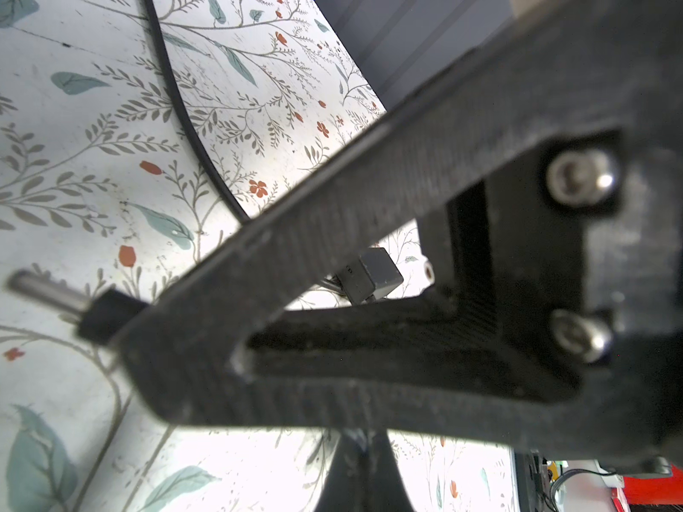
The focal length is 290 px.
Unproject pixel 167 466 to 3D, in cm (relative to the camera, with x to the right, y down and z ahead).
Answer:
(-6.8, 7.8, 12.0)

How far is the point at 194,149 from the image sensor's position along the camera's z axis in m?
0.18

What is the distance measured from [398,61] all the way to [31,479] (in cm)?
54.9

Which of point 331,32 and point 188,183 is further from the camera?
point 331,32

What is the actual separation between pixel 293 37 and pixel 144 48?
199 millimetres

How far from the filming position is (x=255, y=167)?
215mm

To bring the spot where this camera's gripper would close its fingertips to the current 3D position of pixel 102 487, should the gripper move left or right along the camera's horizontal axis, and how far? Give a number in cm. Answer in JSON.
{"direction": "left", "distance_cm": 8.9}

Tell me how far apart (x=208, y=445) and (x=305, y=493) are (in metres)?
0.06

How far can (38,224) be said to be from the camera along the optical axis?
12.3cm

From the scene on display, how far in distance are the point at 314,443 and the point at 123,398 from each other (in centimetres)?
9.6

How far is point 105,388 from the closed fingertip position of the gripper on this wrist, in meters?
0.10

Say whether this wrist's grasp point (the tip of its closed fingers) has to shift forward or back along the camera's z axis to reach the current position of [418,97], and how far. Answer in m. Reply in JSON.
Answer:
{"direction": "back", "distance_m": 0.060}

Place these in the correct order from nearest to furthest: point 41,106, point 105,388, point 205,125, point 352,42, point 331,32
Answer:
point 105,388
point 41,106
point 205,125
point 331,32
point 352,42

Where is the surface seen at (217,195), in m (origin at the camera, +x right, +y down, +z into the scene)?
(-0.076, -0.035, 0.184)

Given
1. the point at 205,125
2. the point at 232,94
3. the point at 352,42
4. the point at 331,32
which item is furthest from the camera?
the point at 352,42

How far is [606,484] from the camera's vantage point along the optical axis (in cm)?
52.0

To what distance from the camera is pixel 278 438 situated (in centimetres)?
15.3

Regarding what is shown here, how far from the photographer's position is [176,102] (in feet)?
0.61

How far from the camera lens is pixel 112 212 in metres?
0.14

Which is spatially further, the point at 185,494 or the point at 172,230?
the point at 172,230

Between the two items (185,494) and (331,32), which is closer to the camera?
(185,494)

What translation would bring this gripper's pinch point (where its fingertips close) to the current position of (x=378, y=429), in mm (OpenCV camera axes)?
(0, -24, -47)

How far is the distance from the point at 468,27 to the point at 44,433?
55.5cm

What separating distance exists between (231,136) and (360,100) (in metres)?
0.25

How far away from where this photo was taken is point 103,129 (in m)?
0.15

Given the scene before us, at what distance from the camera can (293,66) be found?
310 millimetres

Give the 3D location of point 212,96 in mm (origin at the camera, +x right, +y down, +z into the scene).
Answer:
(-91, -107, 214)
